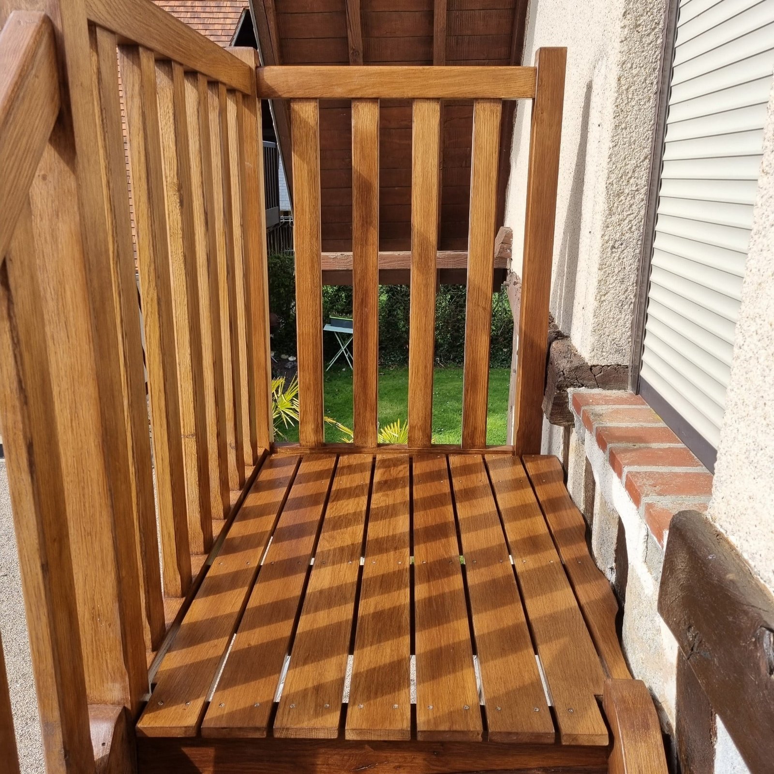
**Give the depth of the wooden railing frame at (424, 234) relative to the camera. (Unit: m) Use a full sentence.**
Judging by eye, the wooden railing frame at (424, 234) is 2.79 meters from the camera.

**Range to the wooden newel post at (539, 246) in m? Use a full sentence.**
From the lens, the wooden newel post at (539, 246) is about 2.75 meters away.

**Distance from camera to the point at (439, 455): does it exceed 5 meters? Return a boolean.**
false

**Checking: how far is the red brick at (651, 457) from my camera right now in m? Tell me briefly.**
The red brick at (651, 457) sits 2.14 meters from the camera.

**Work out how far the point at (298, 529) is from the camera's viewpoint. (Unit: m) Use a full sentence.**
Relative to the camera, the point at (298, 529) sits at a depth of 2.48 meters.

**In this picture, how far from the camera is the point at (58, 610) in m? Use a full sentence.**
In this image, the depth of the point at (58, 610) is roughly 1.68 meters.

**From the red brick at (651, 457), how far is the wooden newel post at (539, 246) in m? Use a full sentence.**
The estimated distance from the wooden newel post at (539, 246) to the red brick at (651, 457) is 0.78 meters.

